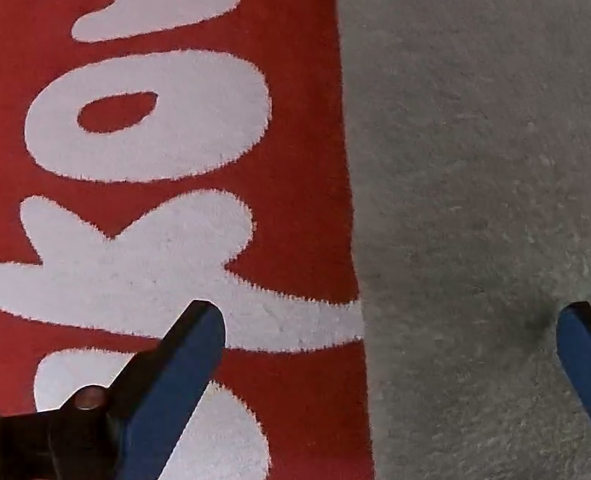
The spot at [217, 445] or the spot at [436, 474]: which one is nearer the camera? the spot at [436, 474]
Quick one: depth of the spot at [207, 293]? Use mm. A rough figure will do. 169 mm
Which one's nearer, the spot at [445, 427] or the spot at [258, 287]? the spot at [445, 427]
Camera-to-spot at [157, 148] range? Use mm. A rough figure will do. 182 mm
